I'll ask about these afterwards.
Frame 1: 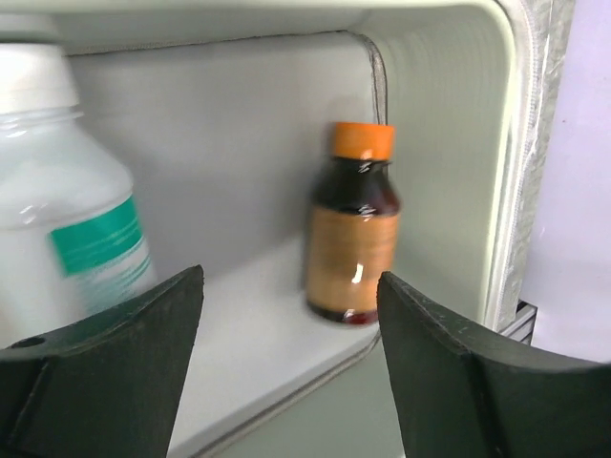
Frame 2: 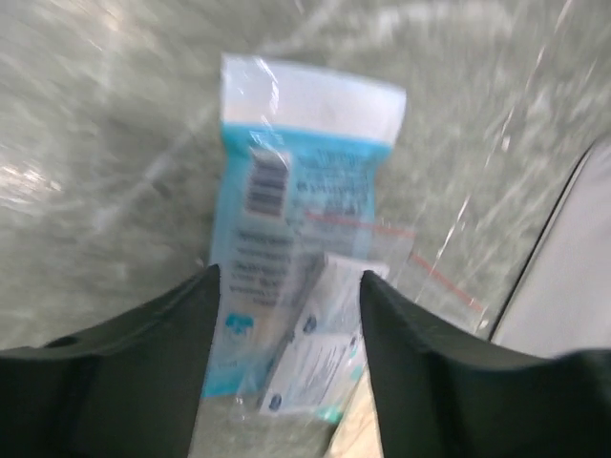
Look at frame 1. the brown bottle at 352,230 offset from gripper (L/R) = 29mm right
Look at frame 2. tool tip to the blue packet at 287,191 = 43mm
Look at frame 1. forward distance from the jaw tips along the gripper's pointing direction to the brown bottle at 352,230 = 35mm
